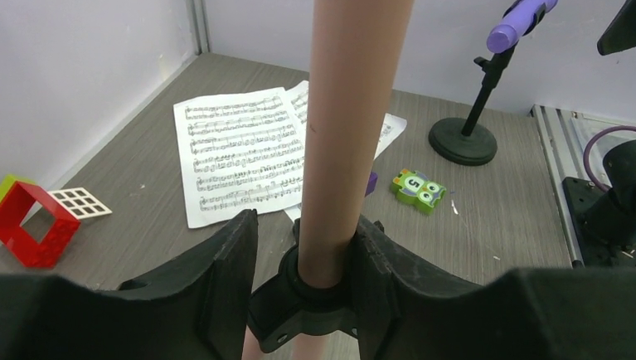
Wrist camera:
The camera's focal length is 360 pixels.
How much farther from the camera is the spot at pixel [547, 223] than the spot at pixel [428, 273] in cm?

About 44.1 cm.

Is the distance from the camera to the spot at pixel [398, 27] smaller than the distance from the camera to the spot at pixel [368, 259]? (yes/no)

Yes.

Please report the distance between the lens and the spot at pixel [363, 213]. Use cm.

About 51.2 cm.

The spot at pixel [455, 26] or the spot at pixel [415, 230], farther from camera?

The spot at pixel [455, 26].

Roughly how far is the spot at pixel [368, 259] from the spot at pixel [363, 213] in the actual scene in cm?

About 42.3 cm.

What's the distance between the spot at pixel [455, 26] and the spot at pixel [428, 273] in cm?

About 68.5 cm.

